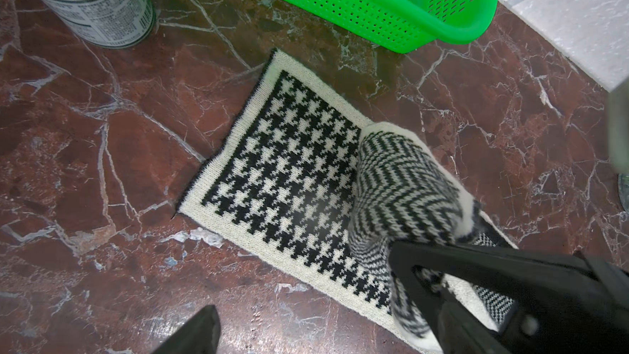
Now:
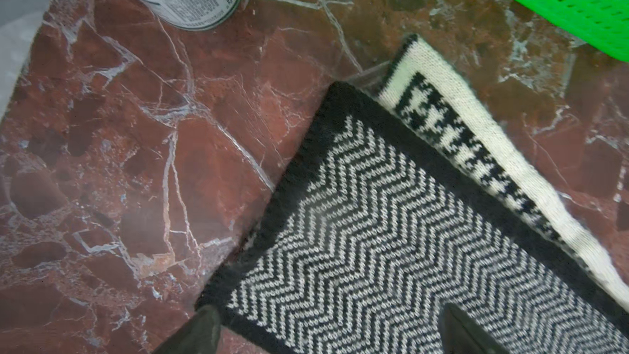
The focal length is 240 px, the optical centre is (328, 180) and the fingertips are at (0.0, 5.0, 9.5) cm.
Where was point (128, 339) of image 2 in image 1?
[71, 319]
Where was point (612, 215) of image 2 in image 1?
[424, 139]
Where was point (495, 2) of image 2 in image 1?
[324, 25]
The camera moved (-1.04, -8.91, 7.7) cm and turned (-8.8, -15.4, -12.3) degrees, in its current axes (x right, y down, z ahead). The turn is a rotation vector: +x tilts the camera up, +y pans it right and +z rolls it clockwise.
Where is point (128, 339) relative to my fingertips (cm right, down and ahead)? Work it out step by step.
Match in image 1: (71, 319)
Lens distortion: small
With the camera's turn undone = (71, 319) rotated by (8.8, 15.4, 12.3) degrees = (175, 215)
Disparity in y = 215 - 339 = -124 px
Pixels from centre = 215 - 180 = 35 px
Depth = (focal length * move down - pixels from centre * move ahead) / disparity = (240 * (-8.91) - 35 * 7.7) / (-124) = (-2138.4 - 269.5) / (-124) = -2407.9 / (-124) = 19.4 cm
Right of the camera ~ -16.3 cm
Down from the camera ~ 12.1 cm
Offset = (right, down, depth) - fingertips = (-16.3, 12.1, 19.4) - (0.0, 5.0, 9.5) = (-16.3, 7.1, 9.9) cm
If I closed now, would that point be between the fingertips? no
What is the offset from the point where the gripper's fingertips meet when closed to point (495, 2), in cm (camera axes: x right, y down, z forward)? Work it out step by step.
Match in image 1: (324, 25)
Lens distortion: small, but non-square pixels can throw off triangulation
Depth by eye ~ 17.7 cm
Right of the camera ~ 12.3 cm
Down from the camera ~ -12.3 cm
Offset = (right, down, depth) - fingertips = (12.3, -12.3, 17.7) - (0.0, 5.0, 9.5) = (12.3, -17.3, 8.2) cm
If I closed now, would that point be between the fingertips? no
